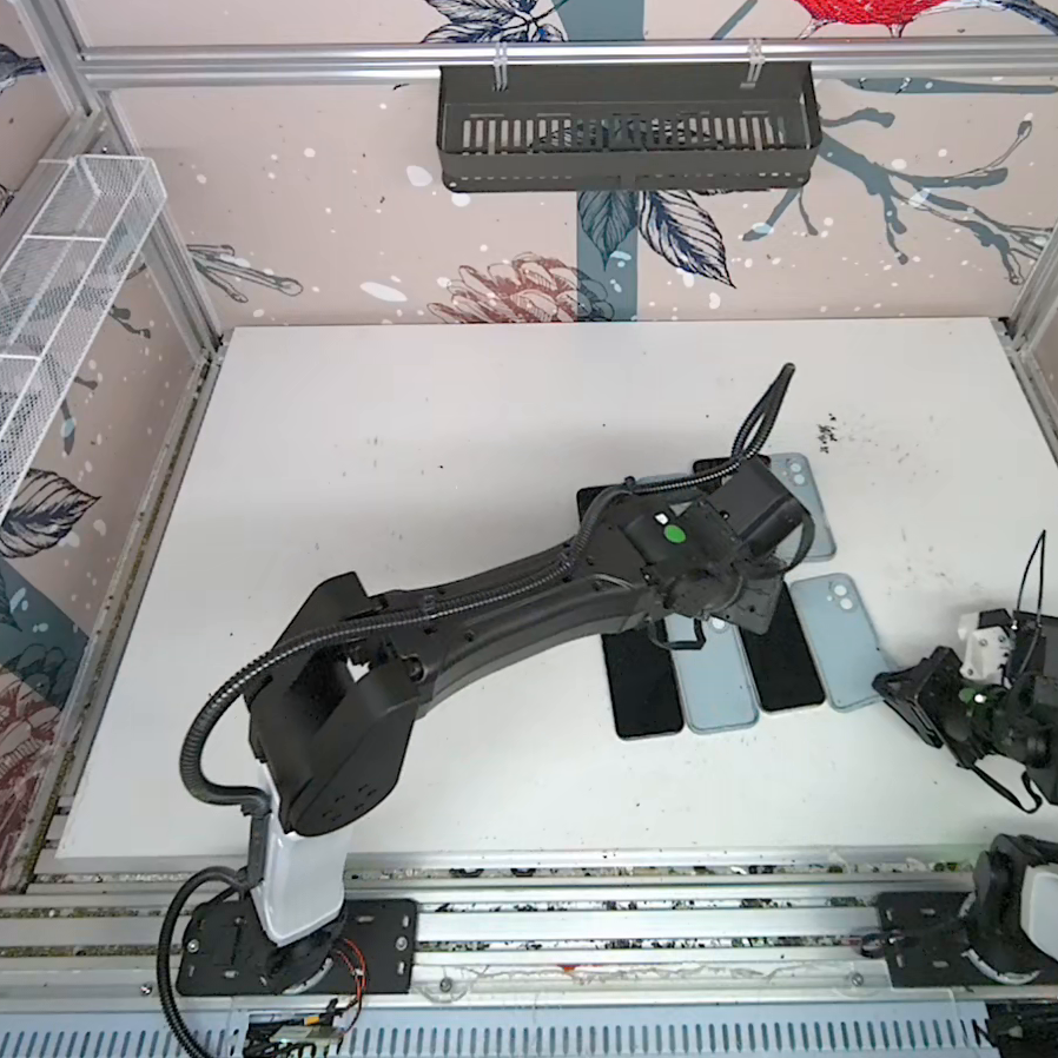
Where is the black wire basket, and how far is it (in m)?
(635, 133), 1.091 m
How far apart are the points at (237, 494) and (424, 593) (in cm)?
65.4
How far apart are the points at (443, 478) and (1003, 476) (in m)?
0.714
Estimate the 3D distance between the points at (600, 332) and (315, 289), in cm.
42.1
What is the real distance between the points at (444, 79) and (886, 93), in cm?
52.9
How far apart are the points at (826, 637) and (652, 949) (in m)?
0.363
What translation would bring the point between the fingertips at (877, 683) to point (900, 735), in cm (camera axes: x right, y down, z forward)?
1.1, 4.0, -3.5
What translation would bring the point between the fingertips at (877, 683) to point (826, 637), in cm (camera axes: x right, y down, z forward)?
-3.4, -3.1, 6.2
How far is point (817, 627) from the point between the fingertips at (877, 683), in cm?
8.9
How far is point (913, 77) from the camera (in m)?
1.016
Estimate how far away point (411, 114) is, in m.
1.049
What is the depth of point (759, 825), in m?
0.814
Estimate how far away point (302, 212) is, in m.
1.142
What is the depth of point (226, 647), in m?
0.946
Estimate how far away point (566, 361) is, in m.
1.229
